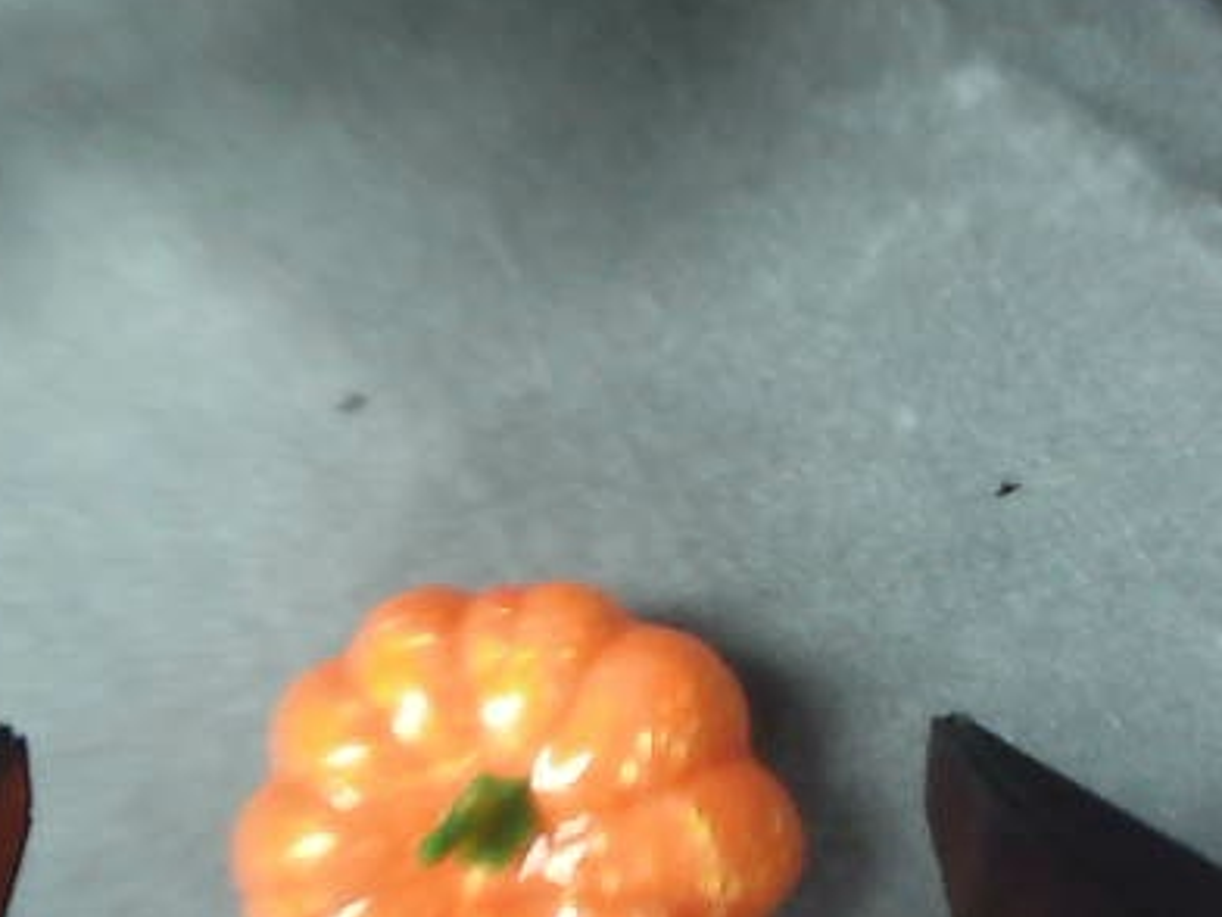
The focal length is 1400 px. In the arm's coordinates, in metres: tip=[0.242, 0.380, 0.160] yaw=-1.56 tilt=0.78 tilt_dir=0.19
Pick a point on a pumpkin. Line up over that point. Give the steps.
Pumpkin: at (522, 906)
Spot straight below the gripper: (576, 859)
Gap right in the image ≈ -0.008 m
Gap up in the image ≈ -0.006 m
Image right, in the arm's axes = (cos(yaw), sin(yaw)) = (cos(-1.56), sin(-1.56)) = (0.011, -1.000)
Image up, in the arm's axes = (-sin(yaw), cos(yaw)) = (1.000, 0.011)
Move = gap right × image right + gap up × image up = -0.008 × (0.011, -1.000) + (-0.006) × (1.000, 0.011) = (-0.006, 0.008) m
Goal = tip + move = (0.242, 0.380) + (-0.006, 0.008) = (0.236, 0.388) m
Distance to move = √((-0.006)² + 0.008²) = 0.010 m
Already lined up (within 0.02 m)? 0.010 < 0.02, so yes
